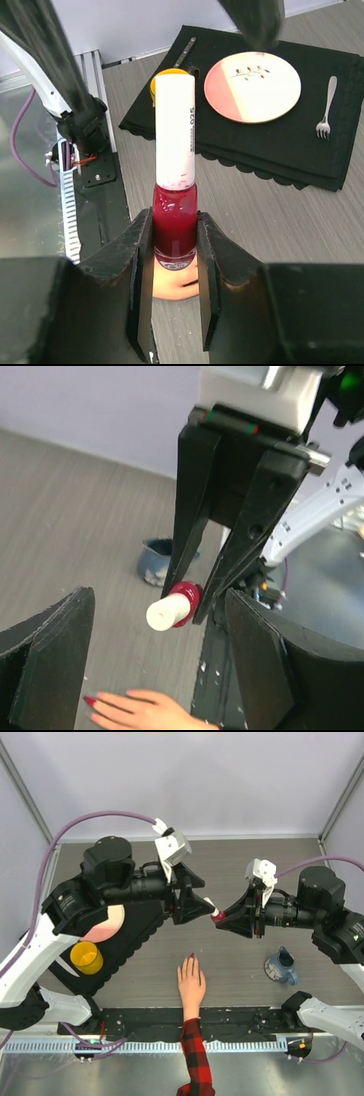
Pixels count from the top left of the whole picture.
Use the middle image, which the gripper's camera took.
end effector approach offset of the red nail located at <89, 700>: 5.9 cm.
TCP lateral offset to the red nail located at <89, 700>: 12.5 cm to the left.
